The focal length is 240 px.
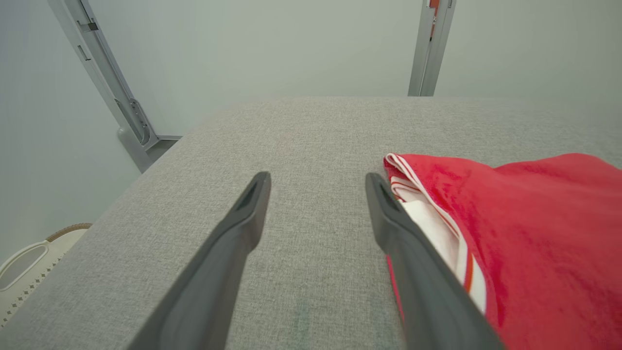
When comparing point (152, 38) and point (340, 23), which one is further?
point (152, 38)

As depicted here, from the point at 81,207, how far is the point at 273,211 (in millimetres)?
638

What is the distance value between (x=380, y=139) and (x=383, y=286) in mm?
173

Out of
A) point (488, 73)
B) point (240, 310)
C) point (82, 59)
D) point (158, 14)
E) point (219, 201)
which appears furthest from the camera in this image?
point (158, 14)

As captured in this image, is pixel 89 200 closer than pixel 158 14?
Yes

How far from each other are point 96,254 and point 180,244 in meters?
0.083

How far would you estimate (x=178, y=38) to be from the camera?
715 millimetres

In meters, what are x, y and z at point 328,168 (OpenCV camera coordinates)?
(0.018, 0.004, 0.254)

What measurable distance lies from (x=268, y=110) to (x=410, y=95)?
487 mm

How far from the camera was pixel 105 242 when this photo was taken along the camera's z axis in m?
0.216

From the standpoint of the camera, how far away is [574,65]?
56.7 cm

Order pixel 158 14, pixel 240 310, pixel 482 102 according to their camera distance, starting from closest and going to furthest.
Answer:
1. pixel 240 310
2. pixel 482 102
3. pixel 158 14

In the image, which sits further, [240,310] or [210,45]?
[210,45]

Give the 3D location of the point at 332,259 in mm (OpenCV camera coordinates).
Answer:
(15, 71, 176)

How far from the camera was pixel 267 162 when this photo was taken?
0.274 meters

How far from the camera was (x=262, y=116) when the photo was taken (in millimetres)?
379

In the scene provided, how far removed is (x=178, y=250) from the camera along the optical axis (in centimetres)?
19.5

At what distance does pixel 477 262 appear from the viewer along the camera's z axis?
0.429 ft

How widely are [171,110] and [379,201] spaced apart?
99.7 centimetres

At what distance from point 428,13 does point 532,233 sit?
0.612m

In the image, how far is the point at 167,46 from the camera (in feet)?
2.420

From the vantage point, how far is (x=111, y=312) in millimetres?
162

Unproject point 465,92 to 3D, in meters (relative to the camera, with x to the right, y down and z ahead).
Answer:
(0.432, -0.202, 0.660)
